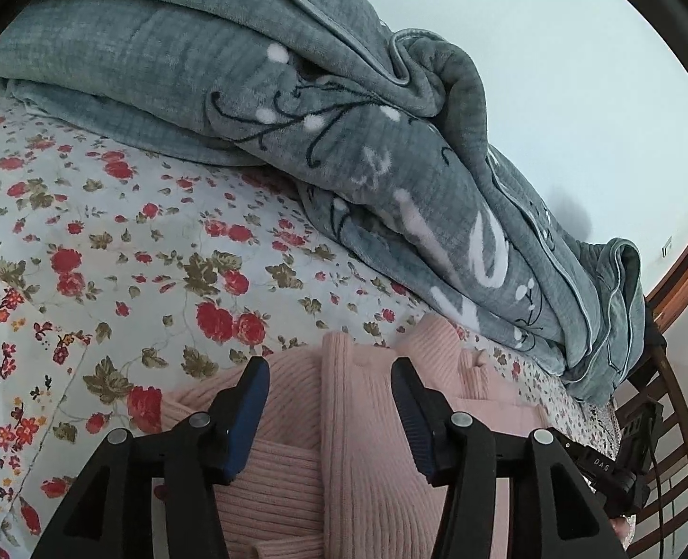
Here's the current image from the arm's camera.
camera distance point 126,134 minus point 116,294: 0.06 m
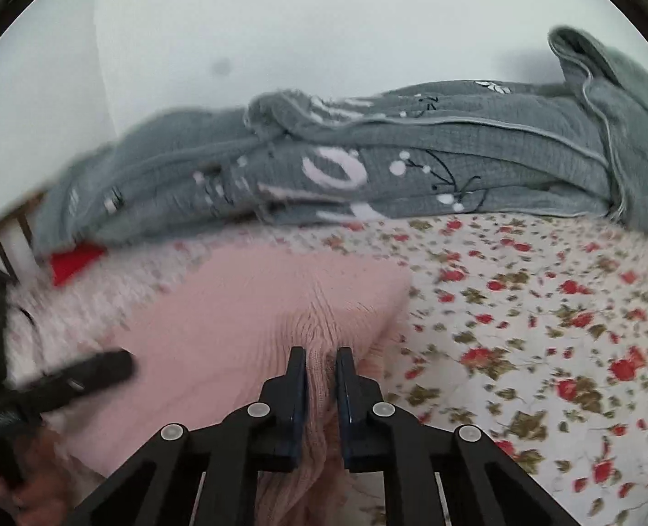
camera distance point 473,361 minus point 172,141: -0.33 m
